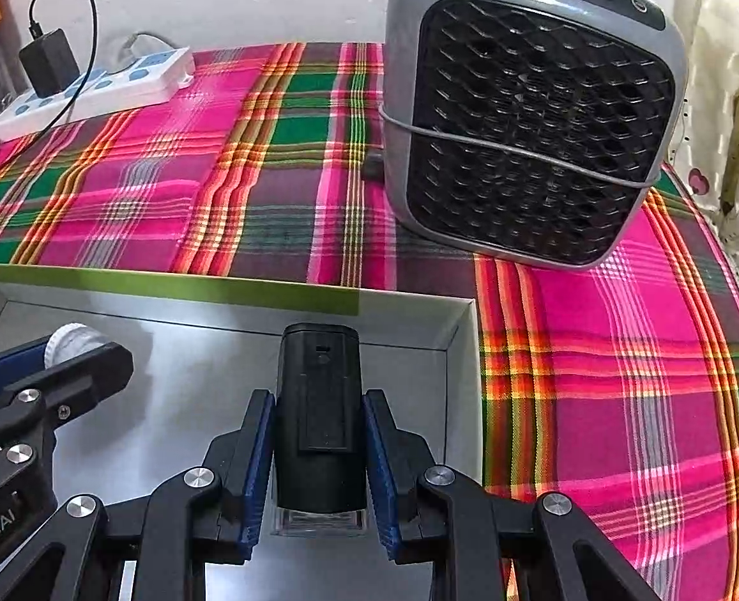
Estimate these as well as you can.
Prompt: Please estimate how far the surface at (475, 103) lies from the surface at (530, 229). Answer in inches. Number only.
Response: 2.2

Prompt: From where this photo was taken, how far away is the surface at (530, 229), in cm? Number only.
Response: 15.0

